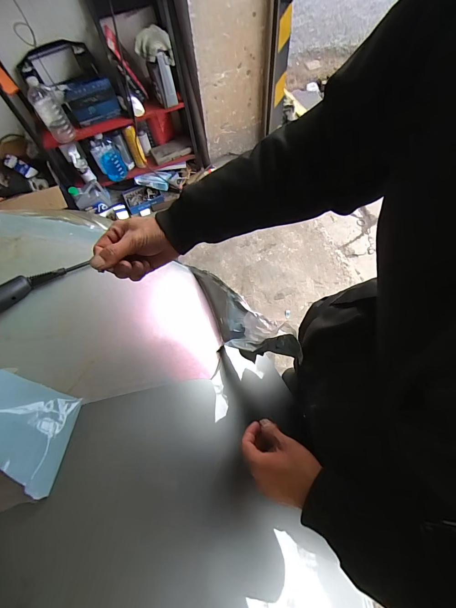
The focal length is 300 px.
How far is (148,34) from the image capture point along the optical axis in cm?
112.2

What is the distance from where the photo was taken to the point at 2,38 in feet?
3.535

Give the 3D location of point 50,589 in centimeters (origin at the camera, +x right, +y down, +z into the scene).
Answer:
(-21.2, 34.0, 36.3)

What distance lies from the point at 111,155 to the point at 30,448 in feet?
4.971

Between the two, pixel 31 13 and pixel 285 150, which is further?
pixel 31 13

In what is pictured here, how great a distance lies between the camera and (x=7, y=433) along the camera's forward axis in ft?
1.232

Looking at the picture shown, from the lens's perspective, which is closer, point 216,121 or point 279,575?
point 279,575

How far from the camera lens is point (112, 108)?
1323 mm

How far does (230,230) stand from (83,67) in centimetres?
130.6

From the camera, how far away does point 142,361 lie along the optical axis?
492 mm

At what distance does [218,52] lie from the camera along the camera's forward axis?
123.5 cm

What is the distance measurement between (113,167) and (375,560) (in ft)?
5.787

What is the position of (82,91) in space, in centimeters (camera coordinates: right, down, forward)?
(-59.4, -86.5, 124.1)

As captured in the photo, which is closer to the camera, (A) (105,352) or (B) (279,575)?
(A) (105,352)

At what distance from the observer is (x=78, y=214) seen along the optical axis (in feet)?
2.588

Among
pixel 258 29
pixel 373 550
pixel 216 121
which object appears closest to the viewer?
pixel 373 550

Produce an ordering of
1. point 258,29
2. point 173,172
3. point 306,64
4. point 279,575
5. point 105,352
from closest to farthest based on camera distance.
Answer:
1. point 105,352
2. point 279,575
3. point 258,29
4. point 173,172
5. point 306,64

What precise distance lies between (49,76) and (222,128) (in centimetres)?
78.6

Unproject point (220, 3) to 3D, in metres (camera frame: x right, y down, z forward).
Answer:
(-0.025, -1.053, 1.068)

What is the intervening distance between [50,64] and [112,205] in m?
0.626

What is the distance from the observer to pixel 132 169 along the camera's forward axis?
162.1 cm

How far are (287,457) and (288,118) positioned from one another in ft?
5.971

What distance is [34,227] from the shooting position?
621 millimetres
